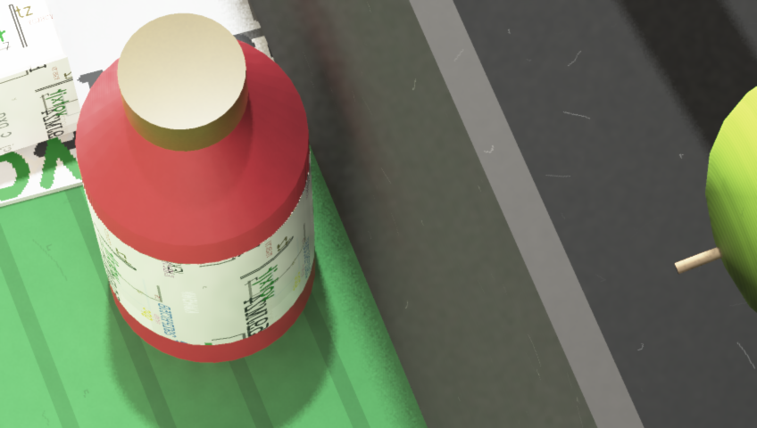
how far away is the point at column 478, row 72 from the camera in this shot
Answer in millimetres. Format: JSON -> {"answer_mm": 523}
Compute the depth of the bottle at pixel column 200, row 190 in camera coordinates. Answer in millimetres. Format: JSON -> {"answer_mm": 643}
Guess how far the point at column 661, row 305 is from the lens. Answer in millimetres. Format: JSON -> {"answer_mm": 736}
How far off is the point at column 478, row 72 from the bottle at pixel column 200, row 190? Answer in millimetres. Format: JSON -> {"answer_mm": 137}
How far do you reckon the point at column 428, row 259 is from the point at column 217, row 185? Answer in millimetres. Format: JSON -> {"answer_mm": 57}
